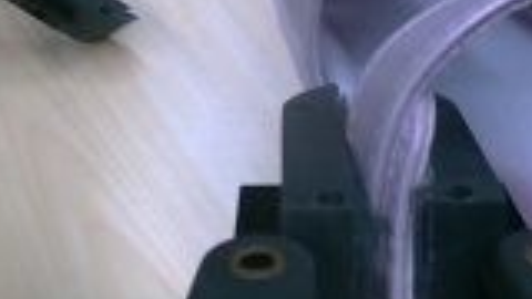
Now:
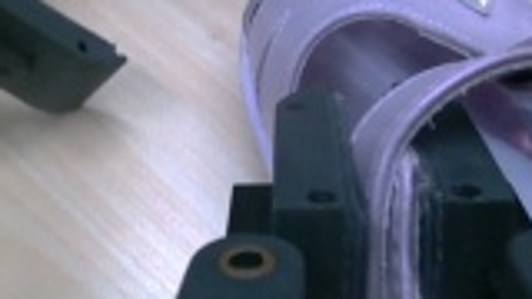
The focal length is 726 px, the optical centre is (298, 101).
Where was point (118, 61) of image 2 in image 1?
[128, 18]
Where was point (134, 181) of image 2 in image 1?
[136, 101]
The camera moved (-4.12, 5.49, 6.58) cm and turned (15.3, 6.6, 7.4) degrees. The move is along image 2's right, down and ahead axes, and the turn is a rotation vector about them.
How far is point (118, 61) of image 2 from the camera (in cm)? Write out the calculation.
In image 1: (128, 18)
Lens distortion: small
Without the rotation = (128, 18) rotated by (-15.3, -6.6, -7.4) degrees = (38, 243)
Shift in y = 243 - 61 = 182 px
Pixels from centre = 243 - 101 = 142 px
Depth = (focal length × move down - pixels from centre × move ahead) / shift = (726 × 5.49 - 142 × 6.58) / 182 = (3985.74 - 934.36) / 182 = 3051.38 / 182 = 16.8 cm
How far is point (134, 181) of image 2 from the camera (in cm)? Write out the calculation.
In image 1: (136, 101)
Lens distortion: small
Without the rotation = (136, 101) rotated by (-15.3, -6.6, -7.4) degrees = (51, 331)
Shift in y = 331 - 181 = 150 px
Pixels from centre = 331 - 101 = 230 px
Depth = (focal length × move down - pixels from centre × move ahead) / shift = (726 × 5.49 - 230 × 6.58) / 150 = (3985.74 - 1513.4) / 150 = 2472.34 / 150 = 16.5 cm
